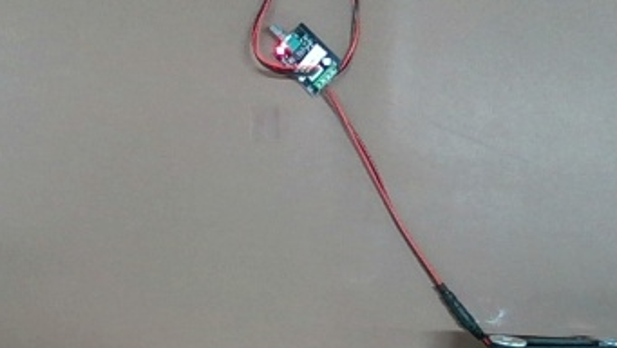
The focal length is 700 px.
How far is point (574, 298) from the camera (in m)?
0.603
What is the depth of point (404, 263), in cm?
59.7
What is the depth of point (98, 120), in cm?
57.6
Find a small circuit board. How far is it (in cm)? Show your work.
Position in the image: (301, 49)
Edges: (277, 29), (330, 82)
Span in the image = √((330 - 277)² + (82 - 29)²) = 75 px
Physical span ≈ 6.0 cm
Distance from the camera = focal length · physical span / span in the image = 700 · 6.0 / 75 = 56.0 cm
